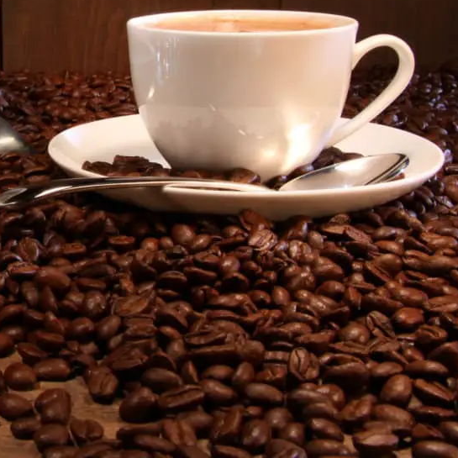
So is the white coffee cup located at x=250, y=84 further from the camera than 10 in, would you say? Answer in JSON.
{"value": true}
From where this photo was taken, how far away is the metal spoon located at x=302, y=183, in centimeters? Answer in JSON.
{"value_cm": 59.3}
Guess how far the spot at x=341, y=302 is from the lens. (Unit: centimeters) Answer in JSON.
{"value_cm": 52.9}
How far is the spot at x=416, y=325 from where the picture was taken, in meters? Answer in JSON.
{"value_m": 0.514}
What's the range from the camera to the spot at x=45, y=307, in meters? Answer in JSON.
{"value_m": 0.533}
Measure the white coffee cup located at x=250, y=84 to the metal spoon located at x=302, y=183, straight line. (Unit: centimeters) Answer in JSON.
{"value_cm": 4.4}
